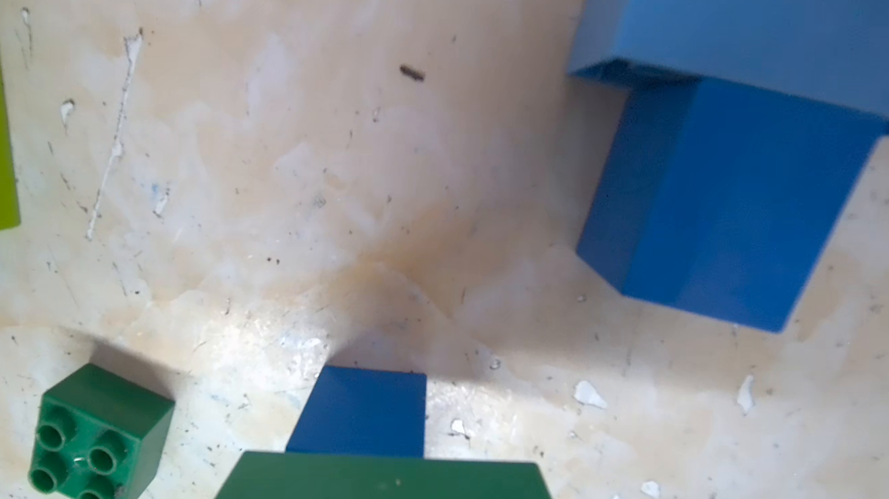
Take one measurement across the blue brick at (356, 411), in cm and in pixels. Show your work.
Physical size: about 3.1 cm
Endpoints: (305, 408), (425, 415)
Size in pixels = sqrt((425 - 305)^2 + (415 - 408)^2) = 120 px
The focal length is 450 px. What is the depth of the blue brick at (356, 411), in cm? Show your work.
Distance = focal length * physical size / size in pixels = 450 * 3.1 / 120 = 11.6 cm
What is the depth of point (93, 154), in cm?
12.9
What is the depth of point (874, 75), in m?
0.075
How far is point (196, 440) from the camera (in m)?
0.153
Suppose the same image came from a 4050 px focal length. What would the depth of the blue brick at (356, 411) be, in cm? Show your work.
Distance = focal length * physical size / size in pixels = 4050 * 3.1 / 120 = 104.6 cm
